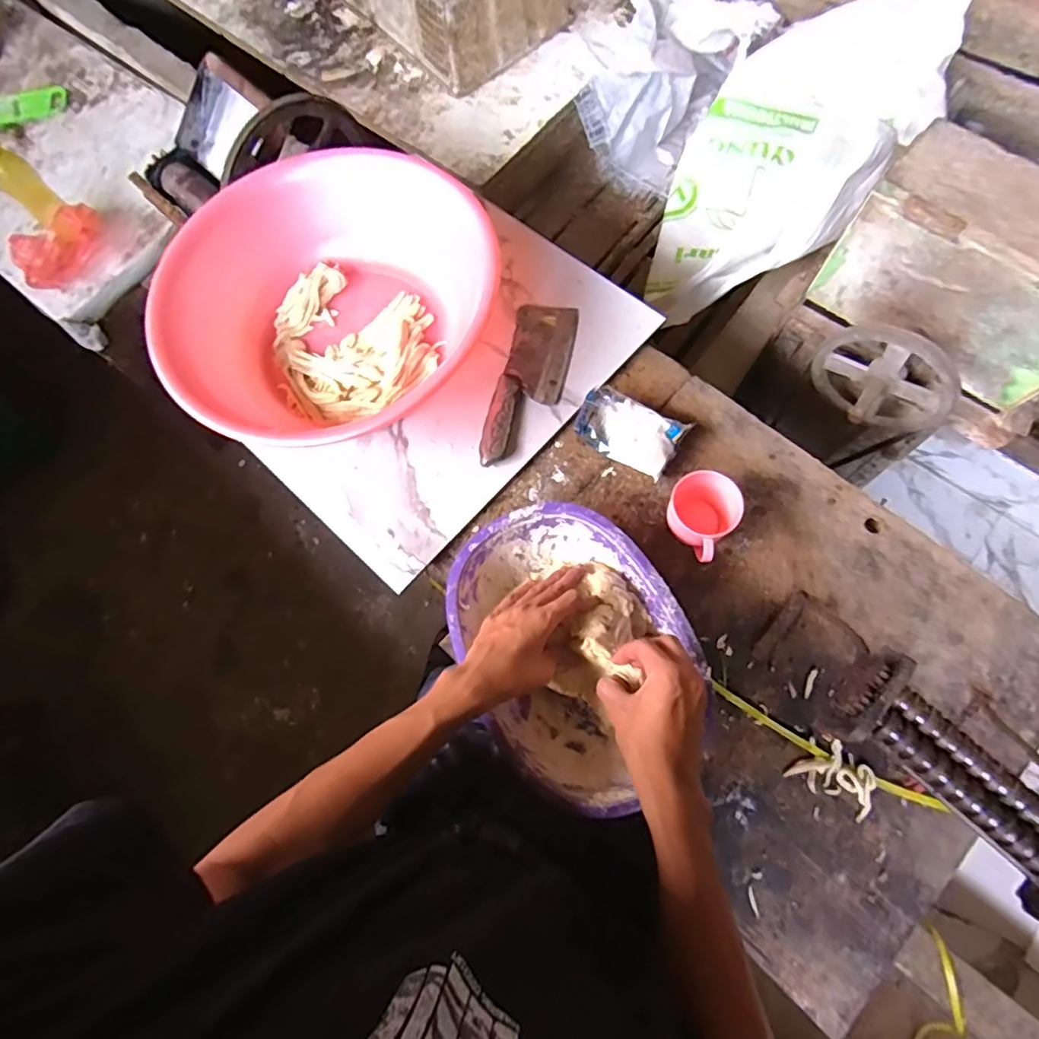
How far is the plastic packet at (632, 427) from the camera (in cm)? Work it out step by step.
Opposite edges: (579, 410), (675, 455)
Physical span ~ 13.0 cm
Span in pixels = sqrt((675 - 579)**2 + (455 - 410)**2) = 106 px
Focal length ~ 570 px
Depth = focal length * physical span / span in pixels = 570 * 13.0 / 106 = 69.9 cm
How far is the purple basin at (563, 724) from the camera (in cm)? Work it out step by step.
Opposite edges: (457, 553), (638, 810)
Physical span ~ 32.7 cm
Span in pixels = sqrt((638 - 457)**2 + (810 - 553)**2) = 314 px
Depth = focal length * physical span / span in pixels = 570 * 32.7 / 314 = 59.4 cm
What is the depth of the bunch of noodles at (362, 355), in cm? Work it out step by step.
Opposite edges: (272, 345), (440, 344)
Physical span ~ 22.6 cm
Span in pixels = sqrt((440 - 272)**2 + (345 - 344)**2) = 168 px
Depth = focal length * physical span / span in pixels = 570 * 22.6 / 168 = 76.7 cm
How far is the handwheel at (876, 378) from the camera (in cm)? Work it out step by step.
Opposite edges: (810, 377), (959, 378)
Physical span ~ 22.5 cm
Span in pixels = sqrt((959 - 810)**2 + (378 - 377)**2) = 149 px
Depth = focal length * physical span / span in pixels = 570 * 22.5 / 149 = 86.1 cm
